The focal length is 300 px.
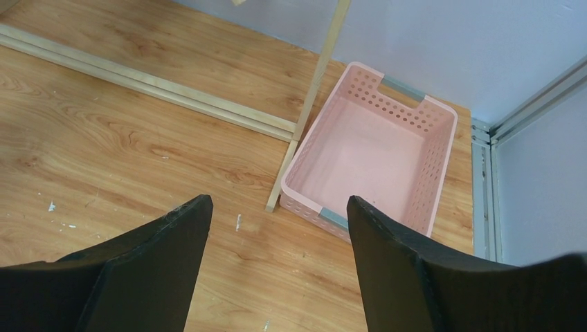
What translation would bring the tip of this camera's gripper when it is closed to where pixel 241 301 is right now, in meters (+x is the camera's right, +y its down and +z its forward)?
(-0.059, 0.162, 0.241)

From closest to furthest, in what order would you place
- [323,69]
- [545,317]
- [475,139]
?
[545,317] → [323,69] → [475,139]

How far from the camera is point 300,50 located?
63.9 centimetres

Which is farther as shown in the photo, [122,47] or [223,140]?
[122,47]

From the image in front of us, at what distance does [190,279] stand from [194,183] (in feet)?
1.153

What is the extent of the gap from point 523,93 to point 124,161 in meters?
0.737

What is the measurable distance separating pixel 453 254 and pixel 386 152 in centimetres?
49.0

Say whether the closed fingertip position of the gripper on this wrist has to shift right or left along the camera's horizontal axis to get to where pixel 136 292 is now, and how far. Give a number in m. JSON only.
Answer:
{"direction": "left", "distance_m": 0.035}

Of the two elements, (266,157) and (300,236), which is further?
(266,157)

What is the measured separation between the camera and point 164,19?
2.000ft

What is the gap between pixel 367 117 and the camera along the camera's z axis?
1.897 feet

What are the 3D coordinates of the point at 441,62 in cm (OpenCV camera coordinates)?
(29.5, -20.0, 58.0)

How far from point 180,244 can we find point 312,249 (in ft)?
1.156

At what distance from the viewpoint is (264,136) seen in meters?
0.518

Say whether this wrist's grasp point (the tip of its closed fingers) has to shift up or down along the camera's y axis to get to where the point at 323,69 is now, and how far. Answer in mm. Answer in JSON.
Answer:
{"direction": "up", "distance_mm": 133}

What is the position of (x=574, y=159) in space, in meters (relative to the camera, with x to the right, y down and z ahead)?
(0.456, -0.008, 0.474)

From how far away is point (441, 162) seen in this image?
0.467 meters

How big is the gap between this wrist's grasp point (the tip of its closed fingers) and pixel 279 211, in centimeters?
31.4

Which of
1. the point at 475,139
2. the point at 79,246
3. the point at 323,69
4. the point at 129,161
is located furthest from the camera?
the point at 475,139

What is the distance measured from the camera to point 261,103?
553mm

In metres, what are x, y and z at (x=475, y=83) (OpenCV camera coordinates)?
(0.372, -0.163, 0.595)

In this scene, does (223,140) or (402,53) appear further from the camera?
(402,53)

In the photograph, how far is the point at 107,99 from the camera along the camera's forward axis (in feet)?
1.630

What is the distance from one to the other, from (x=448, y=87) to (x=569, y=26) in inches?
7.72

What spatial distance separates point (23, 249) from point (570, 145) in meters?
0.821

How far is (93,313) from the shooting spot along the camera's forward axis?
6.2 centimetres

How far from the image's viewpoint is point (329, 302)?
409 millimetres
